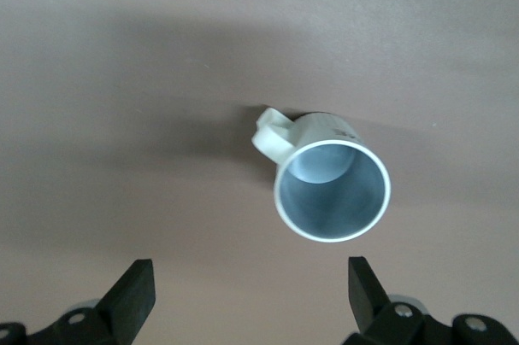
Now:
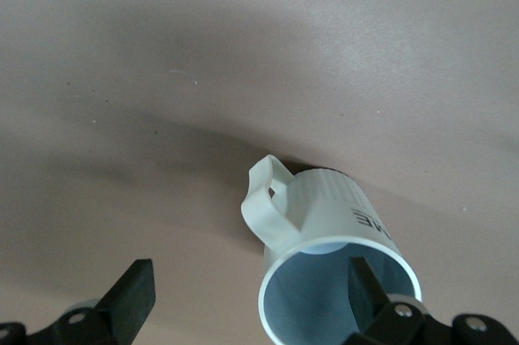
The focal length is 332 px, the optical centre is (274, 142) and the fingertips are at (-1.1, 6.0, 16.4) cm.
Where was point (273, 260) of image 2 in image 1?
[279, 167]
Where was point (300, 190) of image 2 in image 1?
[296, 128]
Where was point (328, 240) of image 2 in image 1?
[313, 145]
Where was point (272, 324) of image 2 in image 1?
[289, 216]
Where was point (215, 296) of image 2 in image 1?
[251, 232]
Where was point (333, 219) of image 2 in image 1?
[318, 135]
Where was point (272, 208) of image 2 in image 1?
[274, 134]
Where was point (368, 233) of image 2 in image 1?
[342, 138]
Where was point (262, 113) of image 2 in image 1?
[262, 80]
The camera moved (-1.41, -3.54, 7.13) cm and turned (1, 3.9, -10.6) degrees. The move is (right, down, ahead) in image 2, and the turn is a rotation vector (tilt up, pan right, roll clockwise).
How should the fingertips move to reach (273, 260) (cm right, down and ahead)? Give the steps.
In image 1: (279, 167)
Lens distortion: small
Corrected for the turn = (279, 167) rotated by (-1, -3.9, 10.6) degrees = (251, 171)
Shift in y = 171 - 260 = -89 px
Pixels from centre = 171 - 142 = 29 px
Depth = (focal length * move down - pixels from centre * move ahead) / shift = (332 * (-3.54) - 29 * 7.13) / (-89) = (-1175.28 - 206.77) / (-89) = -1382.05 / (-89) = 15.5 cm
Right of the camera = (x - centre x) * depth / focal length = (273 - 274) * 15.5 / 332 = 0.0 cm
Down from the camera = (y - centre y) * depth / focal length = (260 - 142) * 15.5 / 332 = 5.5 cm
Offset = (right, down, depth) - fingertips = (0.0, 5.5, 15.5) - (-1.1, 6.0, 16.4) = (1.1, -0.5, -0.9) cm
Would closing now pinch that exact spot? yes
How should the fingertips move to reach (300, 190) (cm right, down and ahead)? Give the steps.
In image 1: (296, 128)
Lens distortion: small
Corrected for the turn = (296, 128) rotated by (-1, -3.9, 10.6) degrees = (275, 136)
Shift in y = 136 - 190 = -54 px
Pixels from centre = 136 - 142 = -6 px
Depth = (focal length * move down - pixels from centre * move ahead) / shift = (332 * (-3.54) - (-6) * 7.13) / (-54) = (-1175.28 - (-42.78)) / (-54) = -1132.5 / (-54) = 21.0 cm
Right of the camera = (x - centre x) * depth / focal length = (300 - 274) * 21.0 / 332 = 1.6 cm
Down from the camera = (y - centre y) * depth / focal length = (190 - 142) * 21.0 / 332 = 3.0 cm
Offset = (right, down, depth) - fingertips = (1.6, 3.0, 21.0) - (-1.1, 6.0, 16.4) = (2.7, -3.0, 4.6) cm
Would closing now pinch that exact spot? no
